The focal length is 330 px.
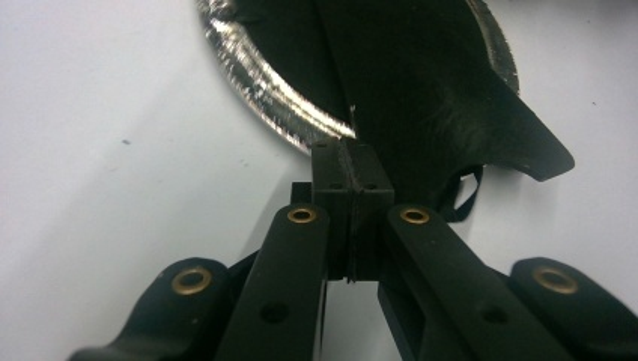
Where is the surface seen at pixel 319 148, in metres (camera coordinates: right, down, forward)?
(0.000, -0.009, 0.095)

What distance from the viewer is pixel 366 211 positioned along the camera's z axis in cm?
7.6

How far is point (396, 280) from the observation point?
7.0cm

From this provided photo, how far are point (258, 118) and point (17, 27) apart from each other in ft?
0.334

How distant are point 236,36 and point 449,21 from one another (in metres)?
0.088

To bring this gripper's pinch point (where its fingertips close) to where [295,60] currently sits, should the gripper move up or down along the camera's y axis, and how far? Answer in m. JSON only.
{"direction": "up", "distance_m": 0.038}

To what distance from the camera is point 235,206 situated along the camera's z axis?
106 millimetres

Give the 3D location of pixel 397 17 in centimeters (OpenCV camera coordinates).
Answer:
(3.2, -6.7, 13.3)

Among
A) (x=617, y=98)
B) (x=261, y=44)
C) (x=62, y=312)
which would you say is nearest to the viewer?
(x=62, y=312)

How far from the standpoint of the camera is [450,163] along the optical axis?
0.325 feet

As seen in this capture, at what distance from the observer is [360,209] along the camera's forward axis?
2.98 inches

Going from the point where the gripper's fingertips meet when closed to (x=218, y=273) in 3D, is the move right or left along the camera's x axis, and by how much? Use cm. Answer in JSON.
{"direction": "left", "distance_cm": 2.3}

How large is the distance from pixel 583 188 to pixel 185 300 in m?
0.141

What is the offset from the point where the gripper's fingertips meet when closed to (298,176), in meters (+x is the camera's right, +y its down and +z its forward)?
(-0.012, 0.003, 0.005)

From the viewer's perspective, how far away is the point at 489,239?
11.0 cm

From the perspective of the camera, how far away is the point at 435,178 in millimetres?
97

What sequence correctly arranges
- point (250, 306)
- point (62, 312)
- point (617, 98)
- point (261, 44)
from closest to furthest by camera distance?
point (250, 306) → point (62, 312) → point (261, 44) → point (617, 98)

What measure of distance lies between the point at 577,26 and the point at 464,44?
0.286 feet

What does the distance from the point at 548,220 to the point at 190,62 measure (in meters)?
0.147

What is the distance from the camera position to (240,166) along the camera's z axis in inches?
4.42

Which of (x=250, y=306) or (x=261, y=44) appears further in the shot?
(x=261, y=44)

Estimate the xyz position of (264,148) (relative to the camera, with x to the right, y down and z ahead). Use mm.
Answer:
(-20, -12, 116)

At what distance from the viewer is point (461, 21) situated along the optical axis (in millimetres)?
139

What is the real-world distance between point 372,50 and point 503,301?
0.097 metres

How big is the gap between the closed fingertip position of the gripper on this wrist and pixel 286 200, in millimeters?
19

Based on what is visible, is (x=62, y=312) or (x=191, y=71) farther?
(x=191, y=71)

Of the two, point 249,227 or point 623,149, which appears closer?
point 249,227
